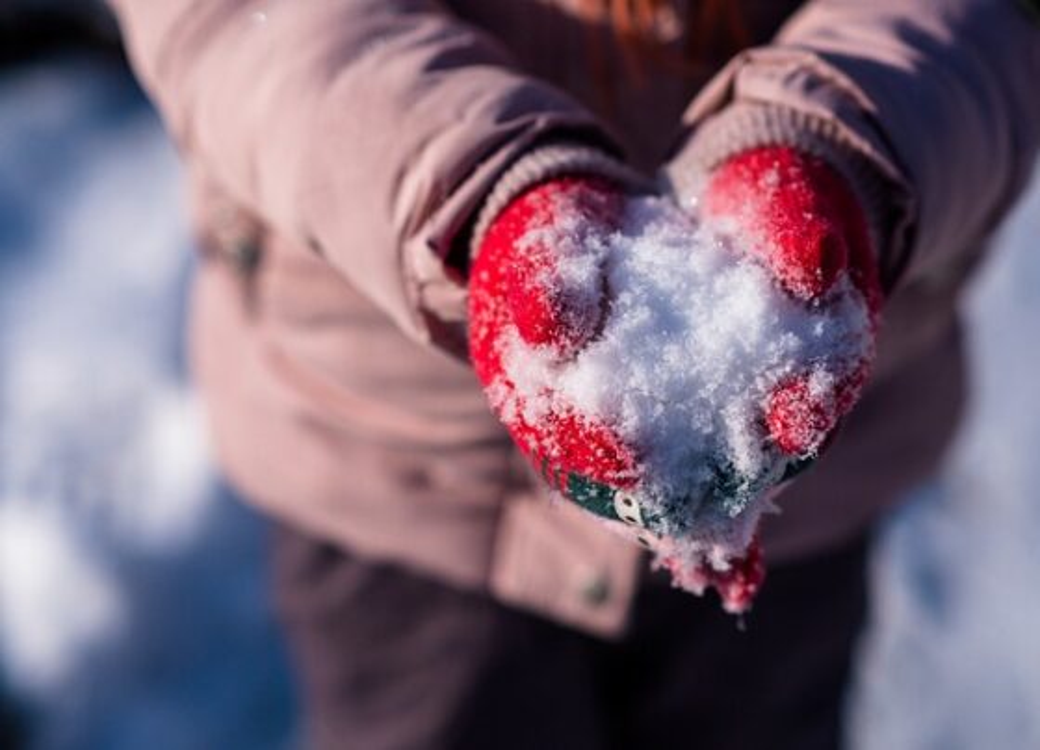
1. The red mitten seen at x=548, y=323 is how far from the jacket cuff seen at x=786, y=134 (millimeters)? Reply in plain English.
The direct distance between the jacket cuff seen at x=786, y=134 and the red mitten seen at x=548, y=323 works out to 125 millimeters.
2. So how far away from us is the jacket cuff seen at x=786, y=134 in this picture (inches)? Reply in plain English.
The jacket cuff seen at x=786, y=134 lies at roughly 25.7 inches from the camera.
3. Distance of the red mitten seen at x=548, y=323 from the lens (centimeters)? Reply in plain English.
In this image, the depth of the red mitten seen at x=548, y=323 is roughly 59.6 centimeters.
